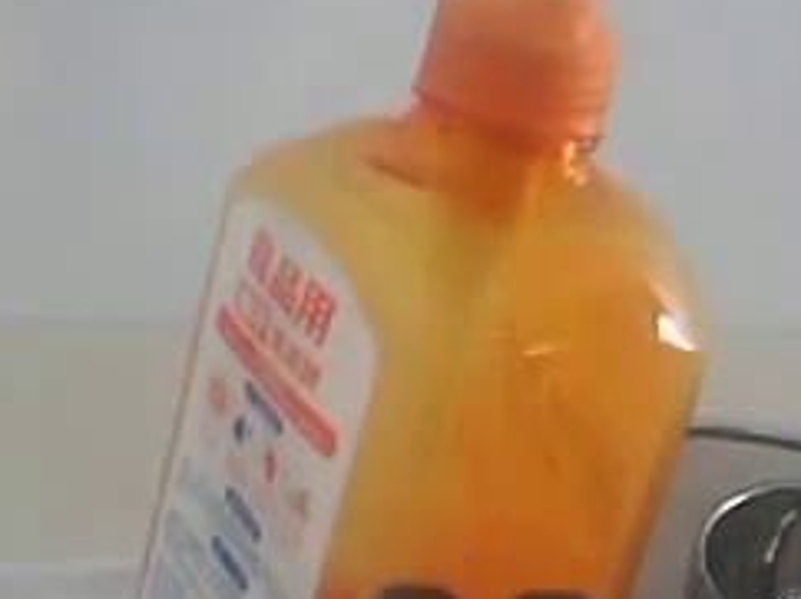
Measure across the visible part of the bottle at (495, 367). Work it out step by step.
True span ≈ 9.7 cm
Opposite edges: (207, 293), (691, 418)
Span in pixels = √((691 - 207)² + (418 - 293)²) = 500 px
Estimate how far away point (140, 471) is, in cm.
58.9
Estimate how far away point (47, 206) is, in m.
0.647
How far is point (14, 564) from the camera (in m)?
0.519
